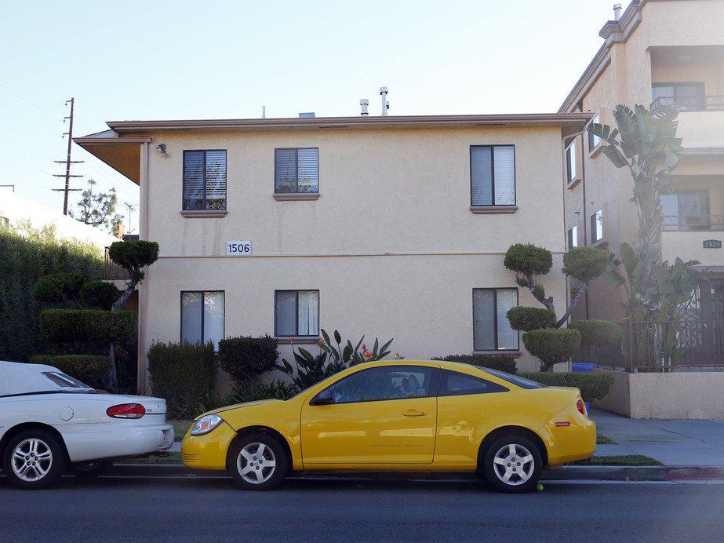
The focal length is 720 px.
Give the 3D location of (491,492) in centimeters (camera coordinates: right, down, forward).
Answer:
(142, 243, 792)

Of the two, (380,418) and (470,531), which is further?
(380,418)

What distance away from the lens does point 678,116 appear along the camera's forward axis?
61.6 ft

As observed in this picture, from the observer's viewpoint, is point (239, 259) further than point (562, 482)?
Yes

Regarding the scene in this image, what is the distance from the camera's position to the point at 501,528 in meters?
6.28

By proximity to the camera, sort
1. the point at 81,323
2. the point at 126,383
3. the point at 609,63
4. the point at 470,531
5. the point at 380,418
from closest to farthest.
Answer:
the point at 470,531 < the point at 380,418 < the point at 81,323 < the point at 126,383 < the point at 609,63

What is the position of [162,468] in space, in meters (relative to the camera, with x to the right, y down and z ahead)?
(-2.54, 2.51, 9.14)

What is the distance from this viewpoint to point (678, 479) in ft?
29.3

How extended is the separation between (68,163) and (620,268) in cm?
3249

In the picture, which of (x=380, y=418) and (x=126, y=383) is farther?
(x=126, y=383)

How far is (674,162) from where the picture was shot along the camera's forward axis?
15.7m

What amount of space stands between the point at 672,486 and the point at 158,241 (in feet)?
37.0

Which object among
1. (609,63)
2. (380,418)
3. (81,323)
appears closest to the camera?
(380,418)

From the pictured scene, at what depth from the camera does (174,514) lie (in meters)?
6.86

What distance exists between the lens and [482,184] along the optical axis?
1578 centimetres

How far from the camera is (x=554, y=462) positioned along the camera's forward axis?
304 inches

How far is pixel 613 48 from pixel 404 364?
16.0 m

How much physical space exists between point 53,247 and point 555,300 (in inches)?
556

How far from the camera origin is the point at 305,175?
15.9 metres

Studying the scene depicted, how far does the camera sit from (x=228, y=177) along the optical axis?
15789 mm

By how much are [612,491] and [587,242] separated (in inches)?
634

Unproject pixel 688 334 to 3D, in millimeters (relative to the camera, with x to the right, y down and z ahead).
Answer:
(7412, 1434, 16413)

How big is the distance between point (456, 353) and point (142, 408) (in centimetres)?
842
